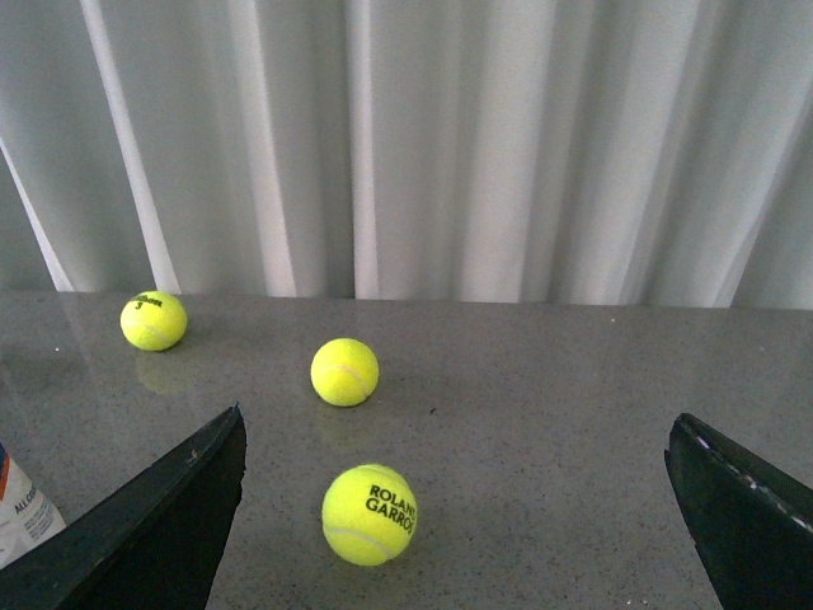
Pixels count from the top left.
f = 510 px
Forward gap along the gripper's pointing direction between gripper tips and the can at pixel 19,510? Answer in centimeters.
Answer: Around 12.9 cm to go.
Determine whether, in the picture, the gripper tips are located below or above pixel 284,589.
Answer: The gripper tips appear above pixel 284,589 in the picture.
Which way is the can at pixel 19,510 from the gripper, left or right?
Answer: For the can at pixel 19,510, it's left.
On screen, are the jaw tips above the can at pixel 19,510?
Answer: Yes.
